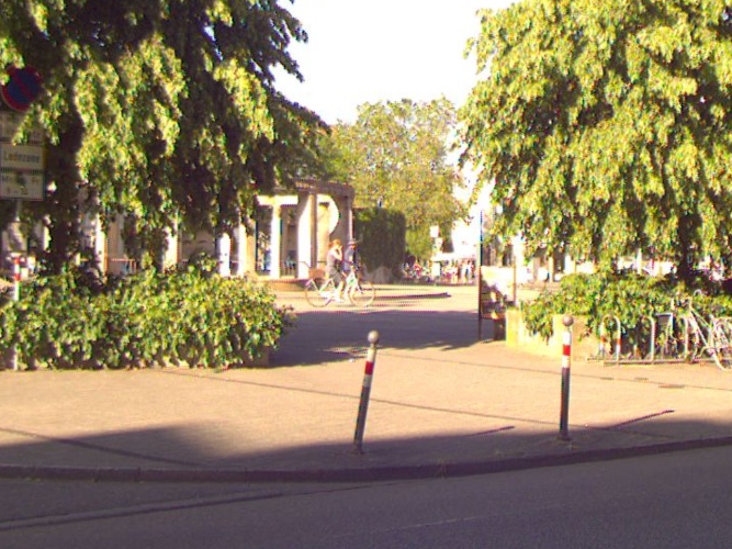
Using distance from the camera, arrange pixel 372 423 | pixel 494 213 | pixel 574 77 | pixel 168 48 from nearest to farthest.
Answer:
pixel 372 423
pixel 168 48
pixel 574 77
pixel 494 213

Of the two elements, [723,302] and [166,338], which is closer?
[166,338]

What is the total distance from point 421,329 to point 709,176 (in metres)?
6.18

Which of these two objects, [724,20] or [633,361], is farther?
[724,20]

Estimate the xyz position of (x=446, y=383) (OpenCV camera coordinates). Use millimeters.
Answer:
(935, 1210, 12482)

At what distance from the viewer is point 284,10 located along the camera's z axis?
1486 centimetres

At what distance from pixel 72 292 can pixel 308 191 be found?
21.1 meters

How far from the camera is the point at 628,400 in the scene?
11.3 m

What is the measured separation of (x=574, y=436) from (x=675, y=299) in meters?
7.37

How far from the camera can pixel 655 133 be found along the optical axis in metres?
15.1

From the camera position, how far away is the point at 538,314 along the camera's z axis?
53.6 ft

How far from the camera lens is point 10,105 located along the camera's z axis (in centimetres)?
1358

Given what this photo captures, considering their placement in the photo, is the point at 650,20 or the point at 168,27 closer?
the point at 168,27

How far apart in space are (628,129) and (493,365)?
12.2ft

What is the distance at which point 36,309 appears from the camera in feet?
44.9

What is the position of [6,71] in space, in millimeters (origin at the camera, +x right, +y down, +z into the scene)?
(-4467, -2425, 13624)

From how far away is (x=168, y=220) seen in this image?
47.3 feet

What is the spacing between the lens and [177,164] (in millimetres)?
14354

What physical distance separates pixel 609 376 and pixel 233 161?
549 cm

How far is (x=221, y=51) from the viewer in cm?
1476

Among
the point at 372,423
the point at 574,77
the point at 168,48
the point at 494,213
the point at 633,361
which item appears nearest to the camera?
the point at 372,423

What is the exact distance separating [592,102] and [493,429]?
8481 millimetres

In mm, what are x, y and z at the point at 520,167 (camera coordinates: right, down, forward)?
(2601, -1714, 17853)
